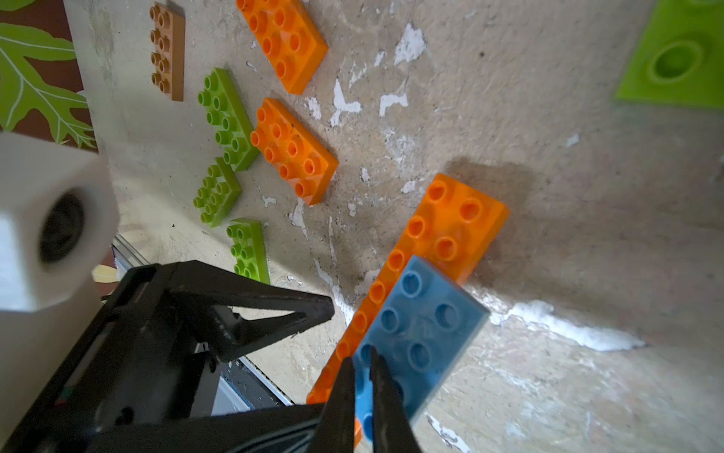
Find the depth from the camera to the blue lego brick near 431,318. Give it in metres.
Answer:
0.087 meters
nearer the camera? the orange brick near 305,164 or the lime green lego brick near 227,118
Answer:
the orange brick
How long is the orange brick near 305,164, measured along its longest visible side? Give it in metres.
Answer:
0.062 meters
